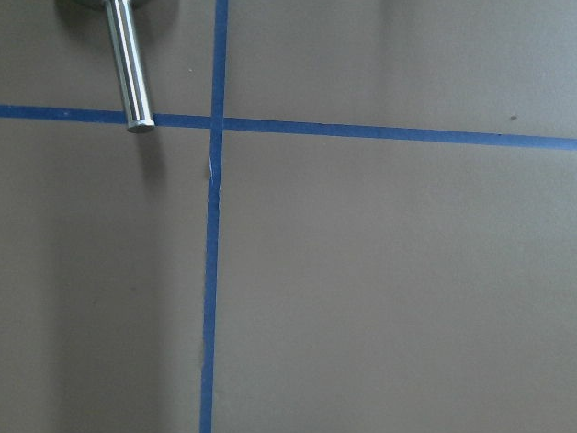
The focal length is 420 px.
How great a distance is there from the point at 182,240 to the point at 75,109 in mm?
133

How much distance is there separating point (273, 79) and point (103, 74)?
0.444ft

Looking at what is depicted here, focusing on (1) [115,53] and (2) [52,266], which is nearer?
(1) [115,53]

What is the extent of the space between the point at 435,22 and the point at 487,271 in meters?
0.22

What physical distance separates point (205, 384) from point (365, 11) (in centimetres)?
34.1

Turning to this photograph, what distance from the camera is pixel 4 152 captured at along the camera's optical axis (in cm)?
33.4

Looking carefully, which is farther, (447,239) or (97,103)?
(447,239)

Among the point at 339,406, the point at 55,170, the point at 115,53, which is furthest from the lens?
the point at 339,406

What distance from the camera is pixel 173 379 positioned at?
35.5 centimetres

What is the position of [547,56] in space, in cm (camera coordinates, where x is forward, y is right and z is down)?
(37.4, 22.9, -14.2)

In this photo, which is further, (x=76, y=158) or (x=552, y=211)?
(x=552, y=211)

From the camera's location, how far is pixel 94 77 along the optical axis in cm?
33.8

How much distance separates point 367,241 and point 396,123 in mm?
104

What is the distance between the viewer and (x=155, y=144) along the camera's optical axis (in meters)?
0.34

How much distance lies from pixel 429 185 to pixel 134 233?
252 mm

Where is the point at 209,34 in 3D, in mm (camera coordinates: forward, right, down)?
(345, -64, -148)

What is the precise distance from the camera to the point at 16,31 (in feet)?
1.08

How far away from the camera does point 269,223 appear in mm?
357

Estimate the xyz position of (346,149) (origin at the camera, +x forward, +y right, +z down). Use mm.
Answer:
(360, 50, -57)

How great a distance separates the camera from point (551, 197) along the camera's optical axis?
0.38 m

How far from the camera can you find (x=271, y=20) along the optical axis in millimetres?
349

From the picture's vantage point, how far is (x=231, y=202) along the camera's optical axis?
35.3 centimetres

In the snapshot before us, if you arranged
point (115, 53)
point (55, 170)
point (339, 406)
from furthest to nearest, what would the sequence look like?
1. point (339, 406)
2. point (55, 170)
3. point (115, 53)
